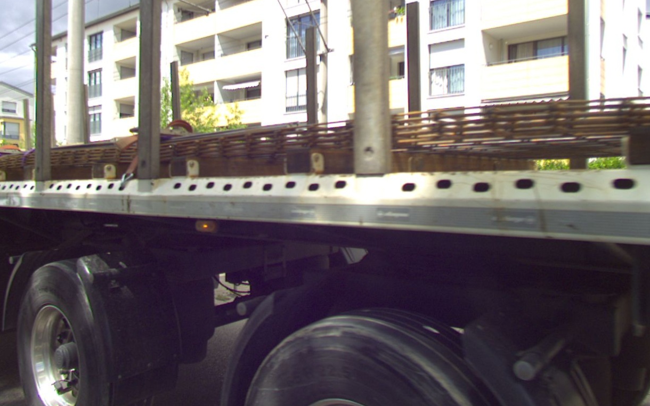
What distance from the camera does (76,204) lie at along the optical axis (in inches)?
98.6

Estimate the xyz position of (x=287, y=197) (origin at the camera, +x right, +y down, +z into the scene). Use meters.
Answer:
(-0.13, -0.02, 1.84)

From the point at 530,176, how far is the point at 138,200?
71.2 inches

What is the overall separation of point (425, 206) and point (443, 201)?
0.06 metres

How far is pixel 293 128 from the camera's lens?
168 cm

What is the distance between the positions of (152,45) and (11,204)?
68.5 inches

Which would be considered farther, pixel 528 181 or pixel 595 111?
pixel 595 111

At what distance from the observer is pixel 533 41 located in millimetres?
1238

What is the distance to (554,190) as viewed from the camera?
1257mm

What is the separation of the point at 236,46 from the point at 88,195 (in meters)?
0.92

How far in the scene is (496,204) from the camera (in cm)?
126

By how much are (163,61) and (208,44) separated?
0.23 m

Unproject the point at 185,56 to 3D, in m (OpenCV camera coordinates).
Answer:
(-0.48, -0.49, 1.78)

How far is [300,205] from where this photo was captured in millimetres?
2136

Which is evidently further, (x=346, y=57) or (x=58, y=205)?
(x=346, y=57)

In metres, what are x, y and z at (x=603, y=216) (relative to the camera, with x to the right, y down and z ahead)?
(0.59, 0.03, 1.19)

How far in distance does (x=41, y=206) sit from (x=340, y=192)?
178cm

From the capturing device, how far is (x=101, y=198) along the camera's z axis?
7.50 ft

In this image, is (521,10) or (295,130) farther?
(295,130)

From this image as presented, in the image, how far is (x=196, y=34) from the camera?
1828mm

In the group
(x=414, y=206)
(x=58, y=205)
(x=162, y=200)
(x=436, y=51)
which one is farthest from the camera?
(x=58, y=205)

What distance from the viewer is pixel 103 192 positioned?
7.13 ft

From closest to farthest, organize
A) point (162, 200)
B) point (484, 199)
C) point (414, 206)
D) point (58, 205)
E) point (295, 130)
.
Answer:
point (484, 199)
point (414, 206)
point (295, 130)
point (162, 200)
point (58, 205)
